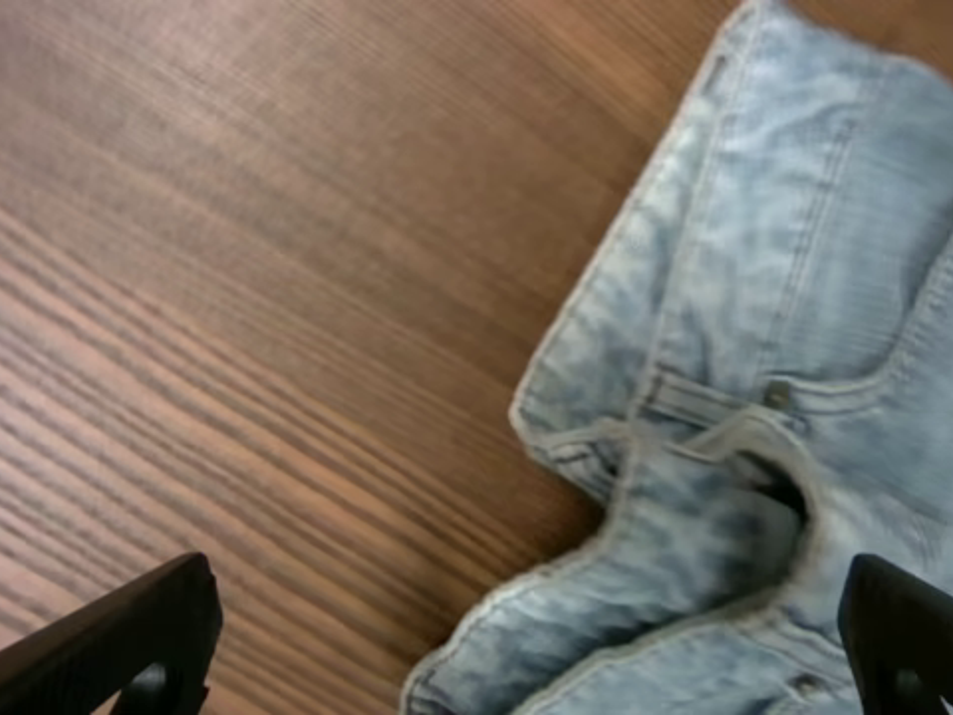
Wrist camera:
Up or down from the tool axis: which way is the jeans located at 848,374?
down
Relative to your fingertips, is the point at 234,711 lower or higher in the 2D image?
Lower.
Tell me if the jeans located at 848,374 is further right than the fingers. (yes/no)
Yes.
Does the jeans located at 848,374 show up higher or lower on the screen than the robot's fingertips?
Higher.
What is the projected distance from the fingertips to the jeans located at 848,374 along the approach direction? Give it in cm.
11.5
